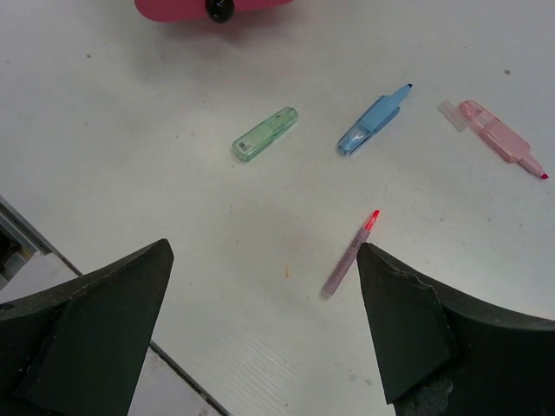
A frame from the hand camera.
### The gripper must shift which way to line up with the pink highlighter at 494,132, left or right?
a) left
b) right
b) right

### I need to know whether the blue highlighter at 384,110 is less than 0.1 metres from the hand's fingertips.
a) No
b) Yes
a) No

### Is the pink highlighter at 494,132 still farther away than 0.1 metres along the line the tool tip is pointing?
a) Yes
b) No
a) Yes

